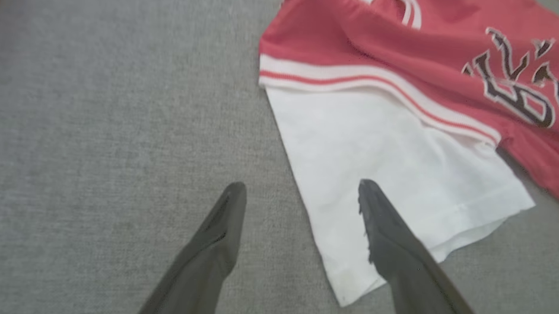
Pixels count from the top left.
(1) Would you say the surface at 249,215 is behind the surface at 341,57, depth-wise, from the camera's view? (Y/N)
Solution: N.
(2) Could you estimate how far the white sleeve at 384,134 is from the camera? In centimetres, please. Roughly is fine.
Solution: 17cm.
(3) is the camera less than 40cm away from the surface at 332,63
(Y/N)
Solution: Y.
